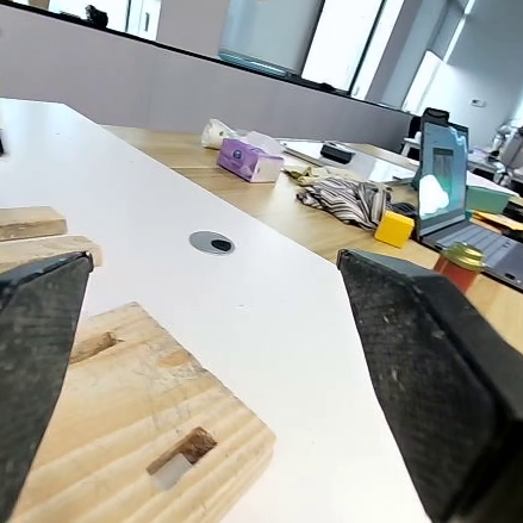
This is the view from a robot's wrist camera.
Question: Quick question, how long is the purple tissue box at (246, 160)? In centimetres, please. Return JSON.
Answer: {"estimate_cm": 14.5}

Question: gripper aperture needed for the purple tissue box at (246, 160)? In centimetres, please. Return JSON.
Answer: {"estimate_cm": 7.4}

